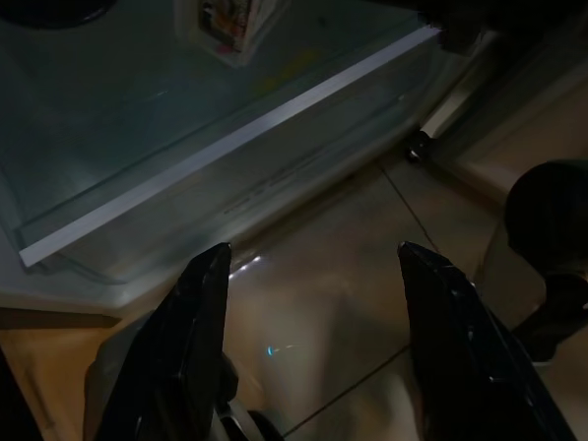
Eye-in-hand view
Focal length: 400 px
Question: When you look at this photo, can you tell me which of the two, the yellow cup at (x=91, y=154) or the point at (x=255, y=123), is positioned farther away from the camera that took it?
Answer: Not visible.

